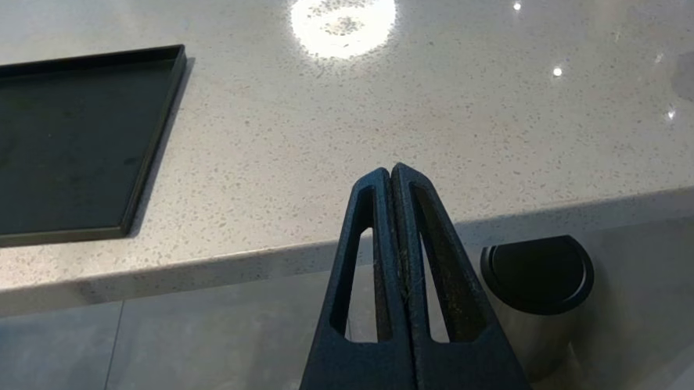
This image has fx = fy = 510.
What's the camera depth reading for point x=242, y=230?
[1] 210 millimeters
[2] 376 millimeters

2

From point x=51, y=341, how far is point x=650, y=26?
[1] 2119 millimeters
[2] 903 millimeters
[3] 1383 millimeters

3

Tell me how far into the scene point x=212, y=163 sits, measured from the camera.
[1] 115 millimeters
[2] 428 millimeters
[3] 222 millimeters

2

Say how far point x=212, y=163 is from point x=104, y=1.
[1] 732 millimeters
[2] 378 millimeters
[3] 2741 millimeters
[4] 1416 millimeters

2

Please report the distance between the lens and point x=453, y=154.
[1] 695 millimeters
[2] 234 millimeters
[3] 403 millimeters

3

